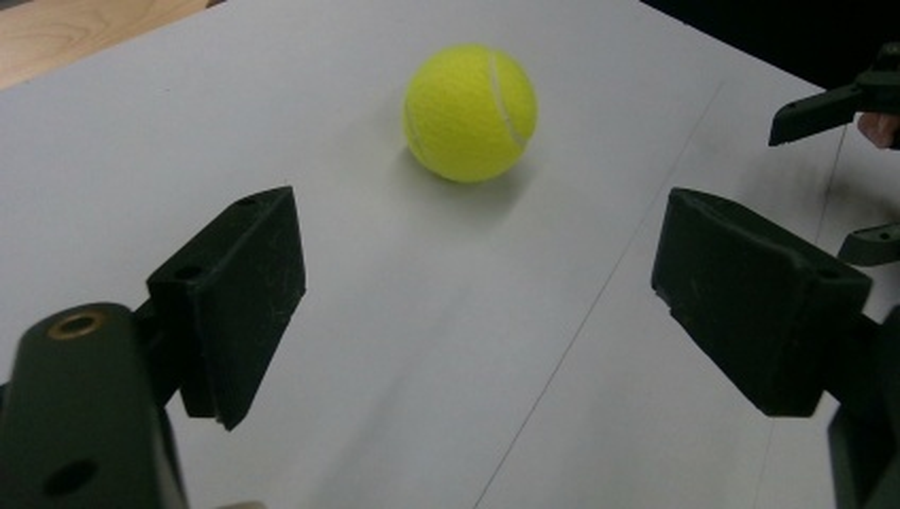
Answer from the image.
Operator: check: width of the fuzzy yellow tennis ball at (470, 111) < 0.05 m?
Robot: no
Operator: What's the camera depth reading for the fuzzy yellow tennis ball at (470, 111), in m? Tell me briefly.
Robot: 0.204 m or so.
